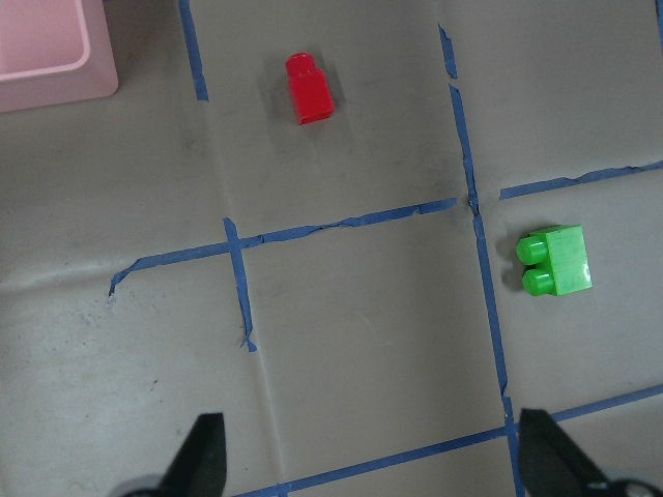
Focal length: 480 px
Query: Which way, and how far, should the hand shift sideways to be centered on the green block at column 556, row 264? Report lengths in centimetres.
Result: 19.9 cm to the right
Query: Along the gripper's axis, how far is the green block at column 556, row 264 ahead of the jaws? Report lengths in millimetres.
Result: 302 mm
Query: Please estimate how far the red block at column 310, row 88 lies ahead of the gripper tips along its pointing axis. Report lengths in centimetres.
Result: 28.1 cm
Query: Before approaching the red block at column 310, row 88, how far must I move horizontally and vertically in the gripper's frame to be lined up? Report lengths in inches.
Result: 1.3 in to the left and 6.6 in up
